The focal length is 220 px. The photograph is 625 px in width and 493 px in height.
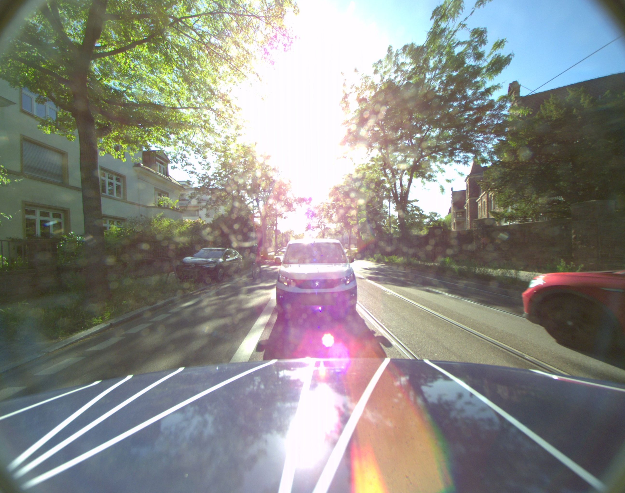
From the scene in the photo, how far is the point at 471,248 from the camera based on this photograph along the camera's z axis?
1360 centimetres

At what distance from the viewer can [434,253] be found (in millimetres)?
17325

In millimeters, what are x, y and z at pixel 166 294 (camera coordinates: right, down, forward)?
(-4971, 1544, 7405)

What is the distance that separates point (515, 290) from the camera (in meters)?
7.19

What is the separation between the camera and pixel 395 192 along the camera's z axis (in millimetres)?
15062

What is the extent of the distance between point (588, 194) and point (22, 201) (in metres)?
32.2

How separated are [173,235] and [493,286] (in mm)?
20738

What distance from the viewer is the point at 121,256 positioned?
9.94m

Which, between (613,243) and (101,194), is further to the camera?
(101,194)

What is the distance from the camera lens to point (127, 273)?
997 cm

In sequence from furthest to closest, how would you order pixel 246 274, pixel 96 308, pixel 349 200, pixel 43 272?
pixel 349 200 → pixel 246 274 → pixel 43 272 → pixel 96 308

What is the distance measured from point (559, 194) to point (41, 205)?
94.3ft

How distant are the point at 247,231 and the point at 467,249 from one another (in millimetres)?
25029

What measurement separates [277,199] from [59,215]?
89.5ft

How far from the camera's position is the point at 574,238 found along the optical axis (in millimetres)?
8302

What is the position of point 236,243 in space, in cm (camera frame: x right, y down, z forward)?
(-964, -73, 2745)

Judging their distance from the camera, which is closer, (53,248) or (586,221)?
(53,248)

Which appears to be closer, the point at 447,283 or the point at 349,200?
the point at 447,283

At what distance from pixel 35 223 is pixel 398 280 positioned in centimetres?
1825

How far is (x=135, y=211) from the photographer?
17.4 m

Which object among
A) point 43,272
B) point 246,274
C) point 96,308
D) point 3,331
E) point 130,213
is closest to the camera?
point 3,331

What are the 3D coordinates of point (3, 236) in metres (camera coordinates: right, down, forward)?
(-13.77, -0.54, 9.75)

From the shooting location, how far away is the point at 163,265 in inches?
506
